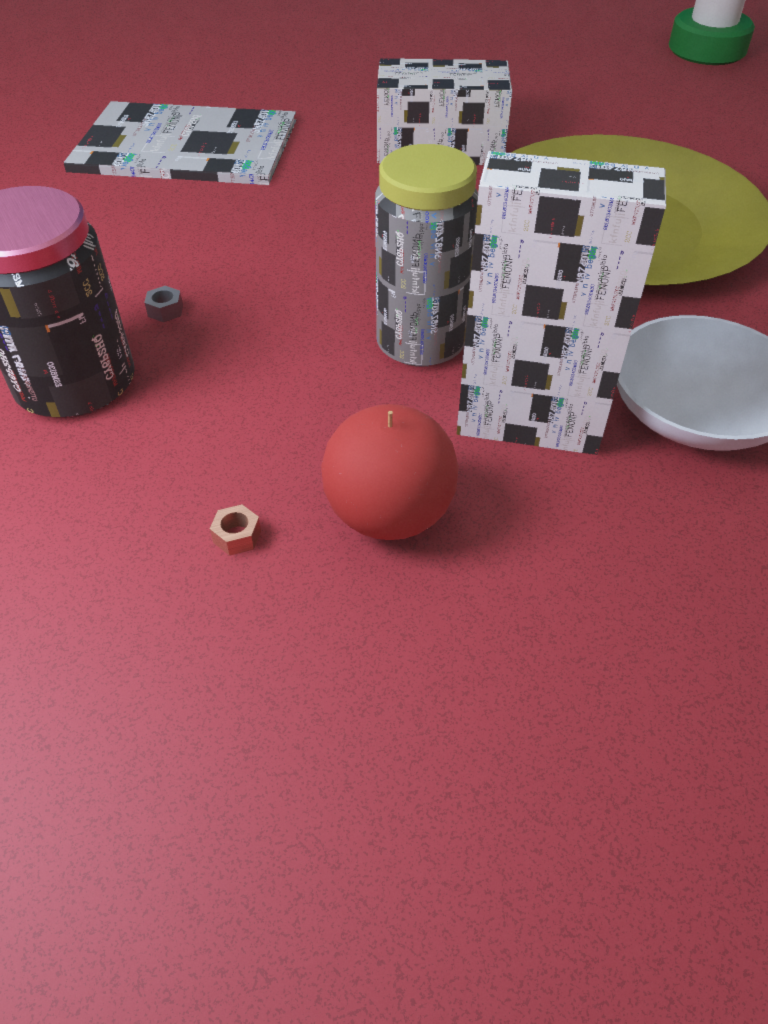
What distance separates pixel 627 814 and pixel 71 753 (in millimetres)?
273

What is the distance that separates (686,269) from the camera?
674 mm

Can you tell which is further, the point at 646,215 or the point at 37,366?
the point at 37,366

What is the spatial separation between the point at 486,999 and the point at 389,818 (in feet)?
0.28

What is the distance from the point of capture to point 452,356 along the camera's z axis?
60.7 cm

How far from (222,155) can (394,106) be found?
0.565ft

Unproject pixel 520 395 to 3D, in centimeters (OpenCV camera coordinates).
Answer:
(8.6, -7.4, 52.6)

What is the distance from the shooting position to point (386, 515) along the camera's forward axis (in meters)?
0.46

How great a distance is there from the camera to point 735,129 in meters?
0.86

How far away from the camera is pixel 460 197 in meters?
0.51

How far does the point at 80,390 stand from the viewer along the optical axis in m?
0.56

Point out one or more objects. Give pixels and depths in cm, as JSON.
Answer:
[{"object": "box", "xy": [443, 105], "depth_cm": 76.7}, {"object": "nut", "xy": [231, 521], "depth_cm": 50.6}]

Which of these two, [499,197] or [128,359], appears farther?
[128,359]

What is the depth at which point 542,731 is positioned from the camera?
0.42 metres

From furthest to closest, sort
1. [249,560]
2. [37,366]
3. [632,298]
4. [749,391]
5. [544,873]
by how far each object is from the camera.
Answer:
[749,391]
[37,366]
[249,560]
[632,298]
[544,873]

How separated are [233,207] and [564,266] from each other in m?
0.41

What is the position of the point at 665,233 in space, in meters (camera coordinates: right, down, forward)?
(0.245, -0.242, 0.722)

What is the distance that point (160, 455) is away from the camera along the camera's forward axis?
551 millimetres
